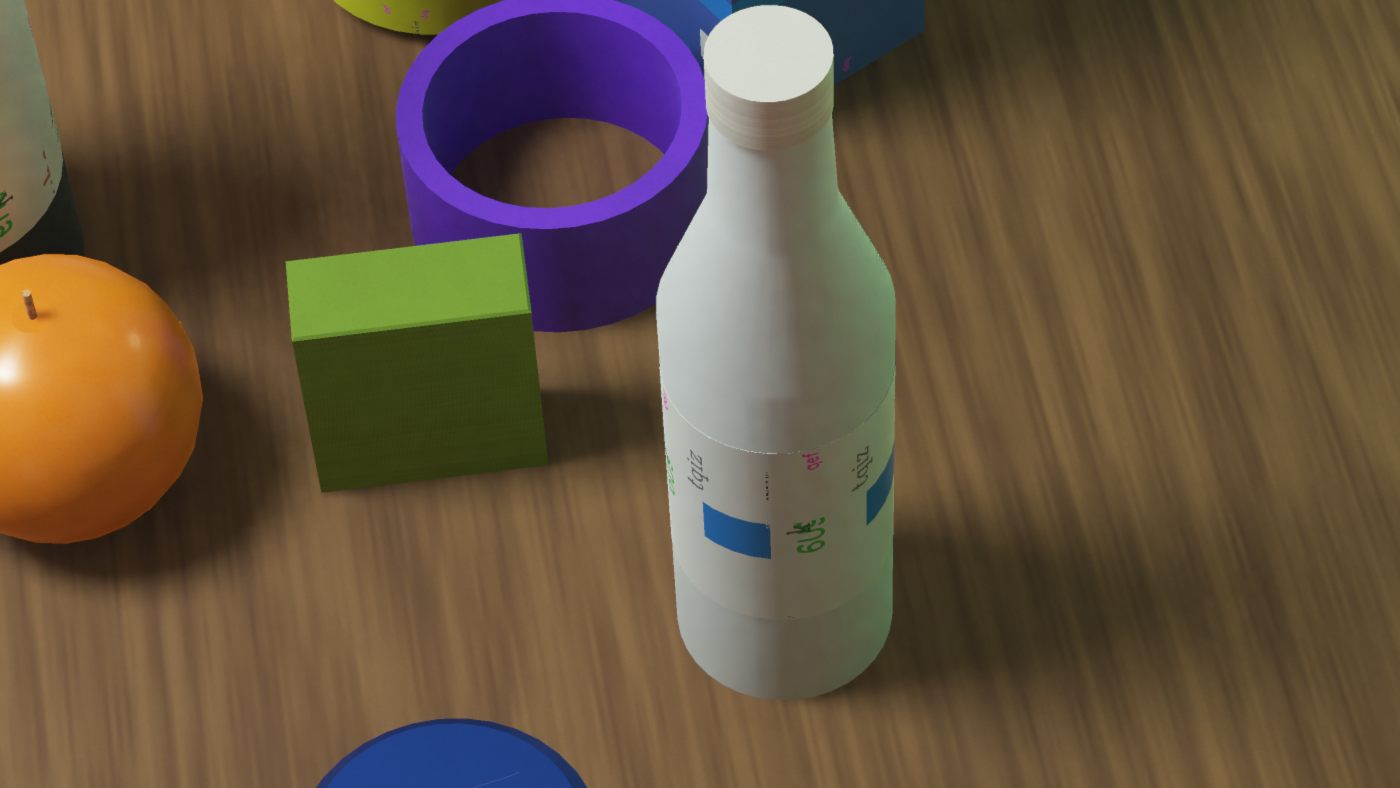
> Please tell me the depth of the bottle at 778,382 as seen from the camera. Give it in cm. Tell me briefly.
It's roughly 94.3 cm from the lens.
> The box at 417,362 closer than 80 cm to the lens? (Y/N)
N
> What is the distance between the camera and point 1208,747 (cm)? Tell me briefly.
That's 104.2 cm.
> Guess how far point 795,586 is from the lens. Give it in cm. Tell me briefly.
It's 101.1 cm away.
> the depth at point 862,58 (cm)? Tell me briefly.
118.9 cm from the camera.
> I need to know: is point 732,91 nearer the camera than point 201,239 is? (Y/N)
Y
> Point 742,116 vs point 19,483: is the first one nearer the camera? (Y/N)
Y
